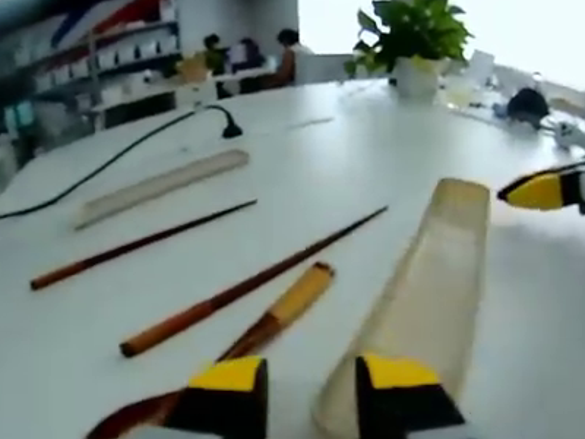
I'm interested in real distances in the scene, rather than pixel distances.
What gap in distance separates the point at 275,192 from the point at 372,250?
13.1cm

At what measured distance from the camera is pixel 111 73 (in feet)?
12.174

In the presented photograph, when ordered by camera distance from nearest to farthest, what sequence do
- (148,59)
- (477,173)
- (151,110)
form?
(477,173)
(151,110)
(148,59)

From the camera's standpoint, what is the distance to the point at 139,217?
0.285 m

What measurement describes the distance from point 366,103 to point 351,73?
25.1cm

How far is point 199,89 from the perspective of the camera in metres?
2.552

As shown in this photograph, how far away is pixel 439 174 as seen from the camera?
12.56 inches

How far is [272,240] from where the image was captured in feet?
0.755

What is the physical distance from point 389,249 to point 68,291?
250 mm

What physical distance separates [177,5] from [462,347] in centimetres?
548.3

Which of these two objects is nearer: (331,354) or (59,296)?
(331,354)

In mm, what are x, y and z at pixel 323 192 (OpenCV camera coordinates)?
(30, -26, 295)

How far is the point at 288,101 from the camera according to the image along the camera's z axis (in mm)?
839

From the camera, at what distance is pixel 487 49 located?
1.825 meters

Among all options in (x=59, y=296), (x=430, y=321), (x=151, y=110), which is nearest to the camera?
(x=430, y=321)

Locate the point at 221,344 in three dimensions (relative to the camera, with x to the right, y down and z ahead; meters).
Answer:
(-0.038, 0.066, 0.149)

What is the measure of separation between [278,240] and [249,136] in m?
0.326

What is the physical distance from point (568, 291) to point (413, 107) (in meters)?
0.665

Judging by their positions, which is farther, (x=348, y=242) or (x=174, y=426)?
(x=348, y=242)

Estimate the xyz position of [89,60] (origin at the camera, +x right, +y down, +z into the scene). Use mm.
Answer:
(-3128, -2394, 3432)

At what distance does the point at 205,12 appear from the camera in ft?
13.433

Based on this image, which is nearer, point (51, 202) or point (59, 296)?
point (59, 296)

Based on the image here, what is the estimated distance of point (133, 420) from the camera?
97mm
